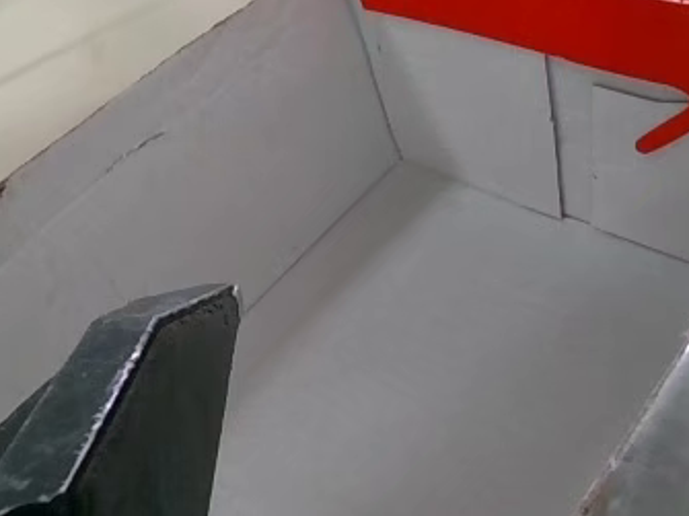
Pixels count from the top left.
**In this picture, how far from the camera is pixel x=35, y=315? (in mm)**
211

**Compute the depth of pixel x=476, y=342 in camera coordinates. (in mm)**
223

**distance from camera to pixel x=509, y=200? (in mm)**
257

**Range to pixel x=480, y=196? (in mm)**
263

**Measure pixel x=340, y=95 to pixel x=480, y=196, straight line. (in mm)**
55

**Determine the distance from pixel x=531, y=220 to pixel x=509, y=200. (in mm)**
12

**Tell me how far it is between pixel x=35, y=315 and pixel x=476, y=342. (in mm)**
115

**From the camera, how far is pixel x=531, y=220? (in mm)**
249

